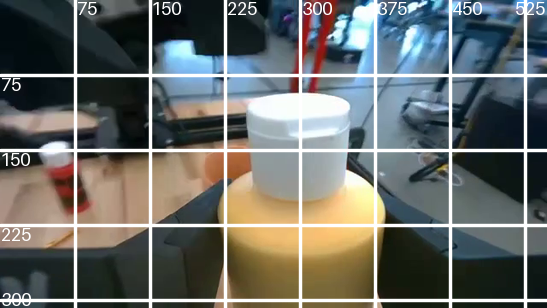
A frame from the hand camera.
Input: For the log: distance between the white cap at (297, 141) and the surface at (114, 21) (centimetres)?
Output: 12.9
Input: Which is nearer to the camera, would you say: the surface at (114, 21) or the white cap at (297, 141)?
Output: white cap at (297, 141)
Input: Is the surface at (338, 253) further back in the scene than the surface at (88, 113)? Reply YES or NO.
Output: NO.
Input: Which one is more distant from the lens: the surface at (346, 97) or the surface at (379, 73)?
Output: surface at (379, 73)
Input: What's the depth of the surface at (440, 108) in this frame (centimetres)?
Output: 258.8
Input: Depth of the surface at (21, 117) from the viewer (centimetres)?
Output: 53.9
